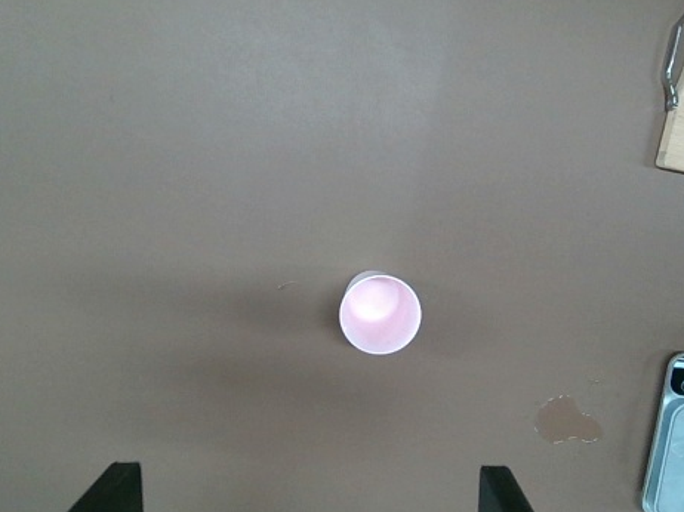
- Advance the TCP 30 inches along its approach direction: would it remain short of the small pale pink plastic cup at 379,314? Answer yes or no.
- no
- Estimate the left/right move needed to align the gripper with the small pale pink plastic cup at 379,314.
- right by 4.2 centimeters
